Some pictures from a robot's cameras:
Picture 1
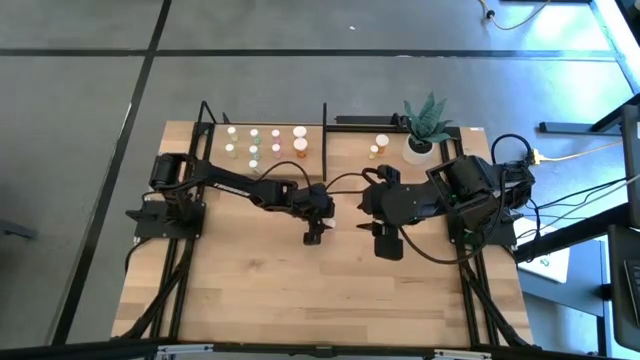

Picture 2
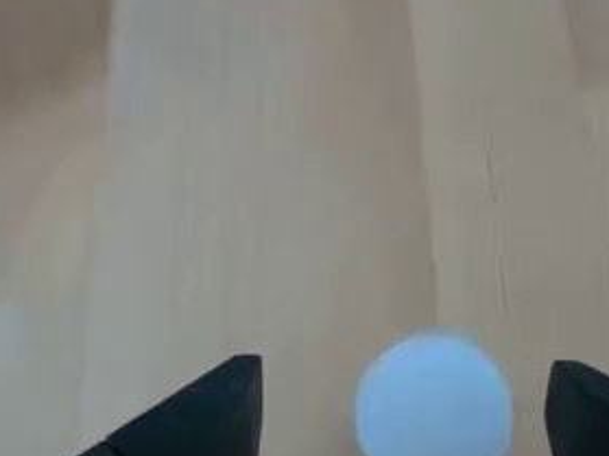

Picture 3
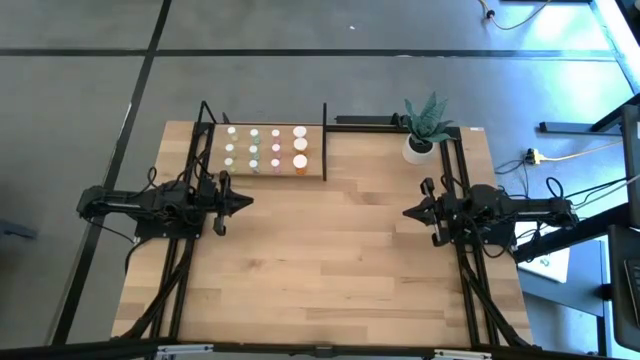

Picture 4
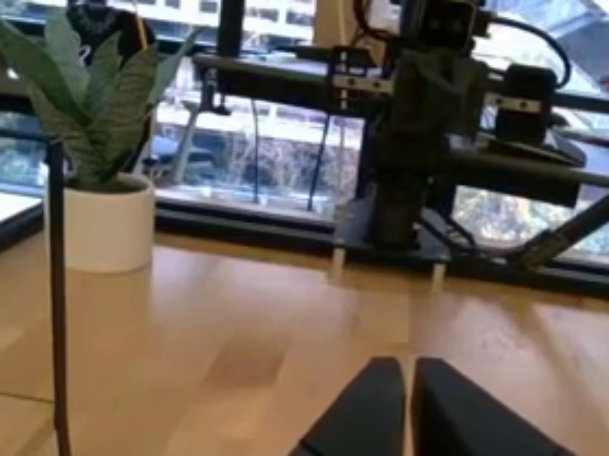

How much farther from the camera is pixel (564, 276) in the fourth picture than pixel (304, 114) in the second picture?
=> 0.540 m
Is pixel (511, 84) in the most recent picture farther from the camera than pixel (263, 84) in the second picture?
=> yep
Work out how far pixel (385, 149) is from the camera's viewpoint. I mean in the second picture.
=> 0.204 m
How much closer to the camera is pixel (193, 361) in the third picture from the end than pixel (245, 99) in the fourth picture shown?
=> 1.243 m
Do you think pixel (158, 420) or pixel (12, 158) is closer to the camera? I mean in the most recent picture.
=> pixel (158, 420)
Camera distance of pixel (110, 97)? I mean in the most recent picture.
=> 0.624 m
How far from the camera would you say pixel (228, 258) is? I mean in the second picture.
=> 0.195 m
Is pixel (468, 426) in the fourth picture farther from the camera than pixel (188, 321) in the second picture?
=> nope
